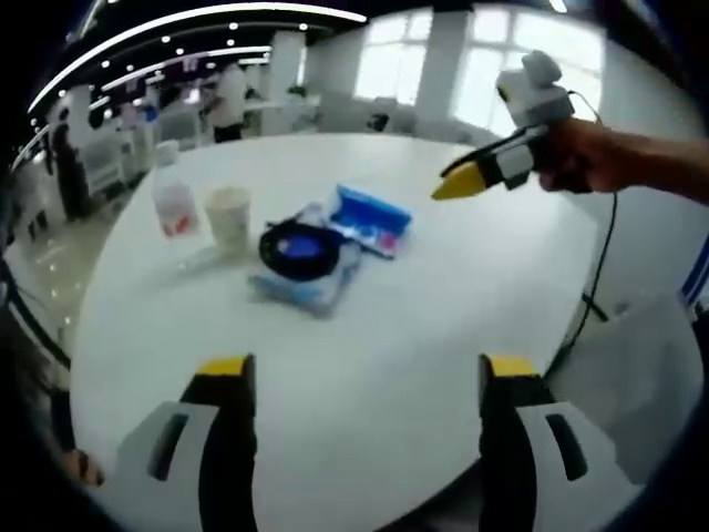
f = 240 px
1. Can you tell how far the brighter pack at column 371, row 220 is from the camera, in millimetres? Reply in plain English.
Relative to the camera, the brighter pack at column 371, row 220 sits at a depth of 365 mm.
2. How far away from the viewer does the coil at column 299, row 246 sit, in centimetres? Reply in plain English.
From where the picture was taken, the coil at column 299, row 246 is about 32.4 cm away.
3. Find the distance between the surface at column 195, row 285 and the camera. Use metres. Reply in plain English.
From the lens, the surface at column 195, row 285 is about 0.250 m away.
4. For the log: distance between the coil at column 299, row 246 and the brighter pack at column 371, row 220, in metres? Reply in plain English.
From the coil at column 299, row 246 to the brighter pack at column 371, row 220 it is 0.119 m.
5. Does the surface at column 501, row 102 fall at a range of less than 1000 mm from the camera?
no
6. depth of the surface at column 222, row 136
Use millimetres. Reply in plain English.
From where the picture was taken, the surface at column 222, row 136 is about 1987 mm away.
